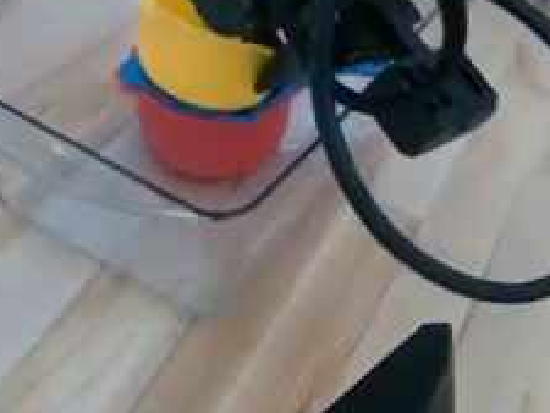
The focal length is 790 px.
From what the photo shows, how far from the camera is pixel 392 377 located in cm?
8.5

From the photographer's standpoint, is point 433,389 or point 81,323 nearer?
point 433,389

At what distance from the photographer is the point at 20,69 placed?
0.51 metres

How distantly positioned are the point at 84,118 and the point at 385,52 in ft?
0.75

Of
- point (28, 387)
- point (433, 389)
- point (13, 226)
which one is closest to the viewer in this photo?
point (433, 389)

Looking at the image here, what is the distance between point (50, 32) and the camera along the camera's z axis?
0.53 meters

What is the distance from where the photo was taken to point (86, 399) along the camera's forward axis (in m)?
0.38

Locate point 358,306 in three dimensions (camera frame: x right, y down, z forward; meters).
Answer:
(0.045, 0.054, 0.424)

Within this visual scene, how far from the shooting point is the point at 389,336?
41.4 cm

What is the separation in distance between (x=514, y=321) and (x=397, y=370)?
0.36 m

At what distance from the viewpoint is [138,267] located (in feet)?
1.39

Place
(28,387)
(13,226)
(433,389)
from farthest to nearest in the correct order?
(13,226) → (28,387) → (433,389)

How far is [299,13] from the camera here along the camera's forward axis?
0.947 ft

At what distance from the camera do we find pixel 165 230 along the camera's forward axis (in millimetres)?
367

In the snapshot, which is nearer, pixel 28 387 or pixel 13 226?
pixel 28 387

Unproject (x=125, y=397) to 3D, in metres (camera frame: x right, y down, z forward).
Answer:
(-0.065, 0.087, 0.383)

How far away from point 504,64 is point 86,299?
1.100 feet

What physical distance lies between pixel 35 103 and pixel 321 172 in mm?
165

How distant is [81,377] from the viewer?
15.25 inches

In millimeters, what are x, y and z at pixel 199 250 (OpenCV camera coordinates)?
(-32, 20, 378)

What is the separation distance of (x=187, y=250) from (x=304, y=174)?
0.12m

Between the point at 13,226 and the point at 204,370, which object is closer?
the point at 204,370

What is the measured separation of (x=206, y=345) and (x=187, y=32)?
14.9 cm
